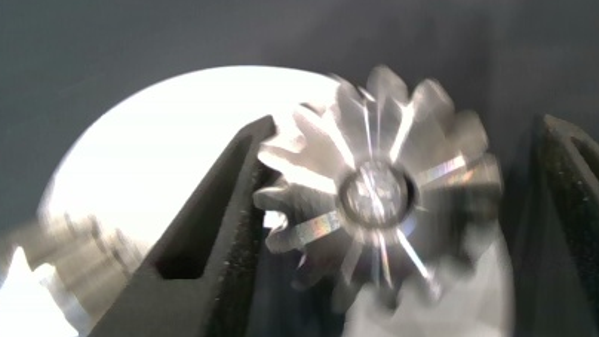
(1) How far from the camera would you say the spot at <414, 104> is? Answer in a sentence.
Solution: In camera coordinates, the spot at <414, 104> has a depth of 3.9 in.
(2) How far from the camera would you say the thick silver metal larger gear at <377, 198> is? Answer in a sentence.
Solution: In camera coordinates, the thick silver metal larger gear at <377, 198> has a depth of 4.0 in.
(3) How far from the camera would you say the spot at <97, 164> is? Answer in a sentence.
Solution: In camera coordinates, the spot at <97, 164> has a depth of 5.4 in.
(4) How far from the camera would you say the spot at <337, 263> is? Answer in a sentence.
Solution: In camera coordinates, the spot at <337, 263> has a depth of 4.0 in.
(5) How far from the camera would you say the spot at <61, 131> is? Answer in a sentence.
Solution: In camera coordinates, the spot at <61, 131> has a depth of 5.5 in.
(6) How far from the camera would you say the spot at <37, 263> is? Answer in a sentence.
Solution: In camera coordinates, the spot at <37, 263> has a depth of 5.1 in.
